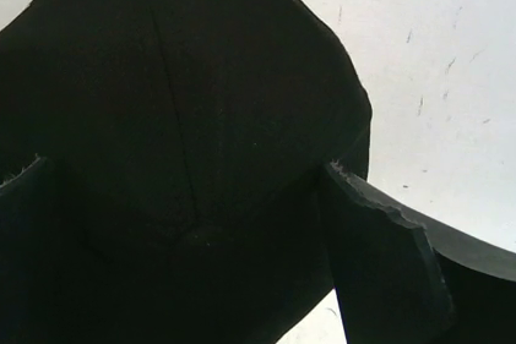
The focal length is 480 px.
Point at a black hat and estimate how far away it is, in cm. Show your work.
Pixel: (189, 98)
Edges: (35, 285), (311, 14)
Span in the image = √((311 − 35)² + (285 − 14)²) = 387 px
Physical span ≈ 12.9 cm
Depth = focal length × physical span / span in the image = 480 × 12.9 / 387 = 16.0 cm
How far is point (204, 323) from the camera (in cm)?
13.9
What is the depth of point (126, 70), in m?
0.15
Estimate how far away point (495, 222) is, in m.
0.42
